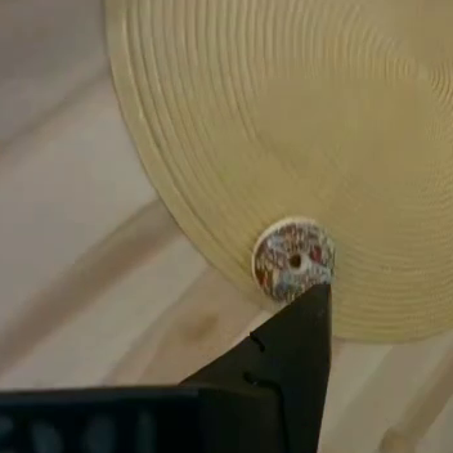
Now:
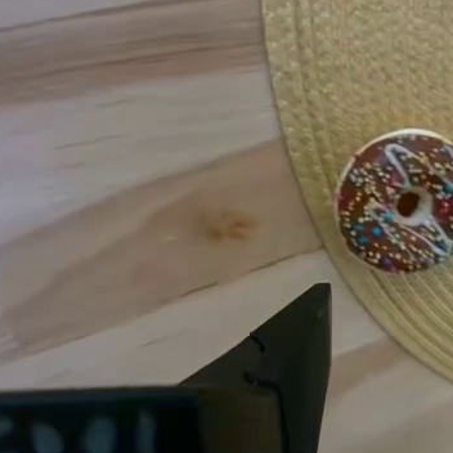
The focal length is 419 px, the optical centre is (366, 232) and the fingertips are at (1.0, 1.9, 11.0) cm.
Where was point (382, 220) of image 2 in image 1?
[285, 278]
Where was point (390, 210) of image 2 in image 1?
[286, 271]
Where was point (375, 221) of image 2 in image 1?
[281, 281]
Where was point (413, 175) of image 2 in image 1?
[288, 249]
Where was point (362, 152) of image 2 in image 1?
[256, 250]
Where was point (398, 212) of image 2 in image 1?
[292, 269]
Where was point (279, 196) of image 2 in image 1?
[223, 294]
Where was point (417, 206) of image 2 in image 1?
[301, 260]
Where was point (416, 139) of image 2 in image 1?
[280, 231]
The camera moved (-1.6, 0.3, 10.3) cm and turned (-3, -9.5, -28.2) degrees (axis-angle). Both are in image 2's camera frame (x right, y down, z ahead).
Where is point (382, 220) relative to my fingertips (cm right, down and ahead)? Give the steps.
In image 1: (285, 278)
Lens distortion: small
Corrected for the turn = (285, 278) rotated by (3, 9.5, 28.2) degrees = (346, 230)
Parallax in x = 346 - 382 = -36 px
Pixels from centre = 346 - 366 = -20 px
Depth = (focal length * move right - pixels from centre * move ahead) / parallax = (419 * (-1.6) - (-20) * 10.3) / (-36) = (-670.4 - (-206)) / (-36) = -464.4 / (-36) = 12.9 cm
Right of the camera = (x - centre x) * depth / focal length = (382 - 366) * 12.9 / 419 = 0.5 cm
Down from the camera = (y - centre y) * depth / focal length = (220 - 232) * 12.9 / 419 = -0.4 cm
Offset = (right, down, depth) - fingertips = (0.5, -0.4, 12.9) - (1.0, 1.9, 11.0) = (-0.5, -2.3, 1.9) cm
Between the fingers? no
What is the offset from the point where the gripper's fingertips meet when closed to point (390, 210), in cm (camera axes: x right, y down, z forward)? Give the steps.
In image 1: (286, 271)
Lens distortion: small
Corrected for the turn = (286, 271) rotated by (3, 9.5, 28.2) degrees = (350, 224)
Parallax in x = 350 - 390 = -40 px
Pixels from centre = 350 - 366 = -16 px
Depth = (focal length * move right - pixels from centre * move ahead) / parallax = (419 * (-1.6) - (-16) * 10.3) / (-40) = (-670.4 - (-164.8)) / (-40) = -505.6 / (-40) = 12.6 cm
Right of the camera = (x - centre x) * depth / focal length = (390 - 366) * 12.6 / 419 = 0.7 cm
Down from the camera = (y - centre y) * depth / focal length = (210 - 232) * 12.6 / 419 = -0.7 cm
Offset = (right, down, depth) - fingertips = (0.7, -0.7, 12.6) - (1.0, 1.9, 11.0) = (-0.3, -2.6, 1.6) cm
Between the fingers? no
